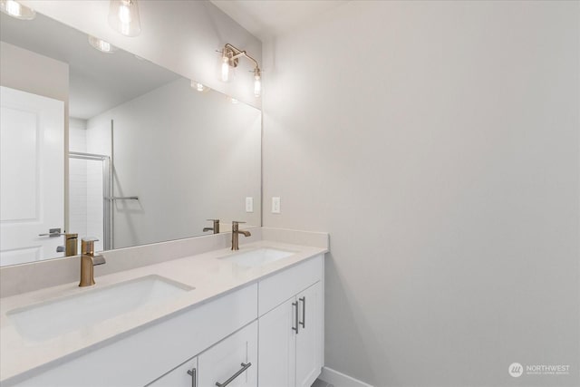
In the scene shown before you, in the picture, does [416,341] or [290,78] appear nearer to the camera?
[416,341]

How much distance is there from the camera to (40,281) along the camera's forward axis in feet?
3.07

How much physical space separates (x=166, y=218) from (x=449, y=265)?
4.99ft

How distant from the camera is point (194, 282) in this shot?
1.02 m

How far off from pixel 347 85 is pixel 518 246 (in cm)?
123

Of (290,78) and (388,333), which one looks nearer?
(388,333)

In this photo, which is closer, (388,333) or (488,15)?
(488,15)

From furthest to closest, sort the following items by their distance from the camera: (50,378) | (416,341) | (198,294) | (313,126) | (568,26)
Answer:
(313,126), (416,341), (568,26), (198,294), (50,378)

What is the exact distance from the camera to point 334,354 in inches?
64.4

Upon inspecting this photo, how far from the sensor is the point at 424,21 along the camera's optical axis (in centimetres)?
137

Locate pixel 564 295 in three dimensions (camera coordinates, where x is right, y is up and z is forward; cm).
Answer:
(117, -43, 108)

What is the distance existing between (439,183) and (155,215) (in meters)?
1.50

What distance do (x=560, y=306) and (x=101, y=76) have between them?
2247mm

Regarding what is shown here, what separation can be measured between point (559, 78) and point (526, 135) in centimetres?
26

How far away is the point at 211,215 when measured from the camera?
1662 millimetres

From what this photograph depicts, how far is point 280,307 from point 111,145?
1098 mm

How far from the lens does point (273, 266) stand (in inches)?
49.3

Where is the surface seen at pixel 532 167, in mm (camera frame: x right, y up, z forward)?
(1085, 118, 1140)

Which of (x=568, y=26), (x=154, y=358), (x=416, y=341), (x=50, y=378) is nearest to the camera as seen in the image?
(x=50, y=378)

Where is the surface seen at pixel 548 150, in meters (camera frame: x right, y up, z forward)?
(1.13, 0.19, 1.11)

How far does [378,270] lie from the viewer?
4.94 ft

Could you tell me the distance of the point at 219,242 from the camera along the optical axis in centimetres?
167

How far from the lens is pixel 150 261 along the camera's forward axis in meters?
1.27
